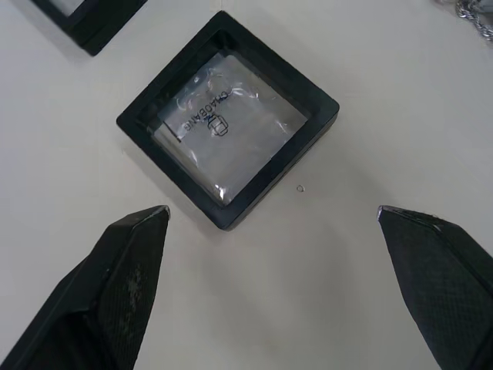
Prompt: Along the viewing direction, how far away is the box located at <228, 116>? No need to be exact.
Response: 0.14 meters

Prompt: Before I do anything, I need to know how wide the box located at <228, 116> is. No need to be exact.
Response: 0.07 meters

